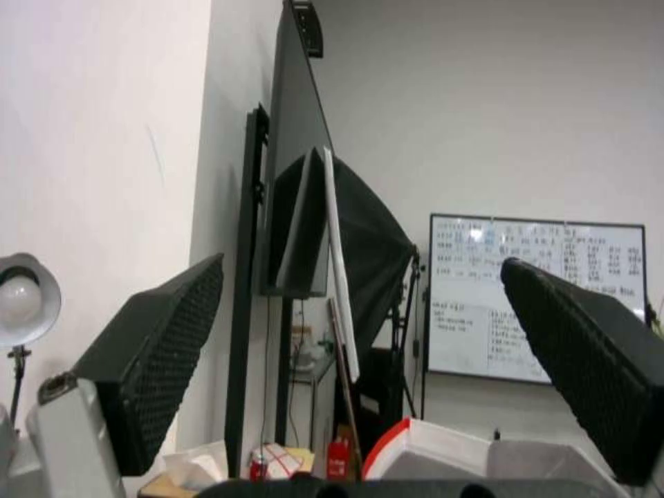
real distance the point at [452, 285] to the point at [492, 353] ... 1.5 feet
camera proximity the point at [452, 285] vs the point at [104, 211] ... The point at [104, 211]
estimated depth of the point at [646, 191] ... 7.6 feet
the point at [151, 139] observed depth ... 2.8 feet
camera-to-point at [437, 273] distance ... 7.9 feet
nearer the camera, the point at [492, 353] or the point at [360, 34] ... The point at [492, 353]
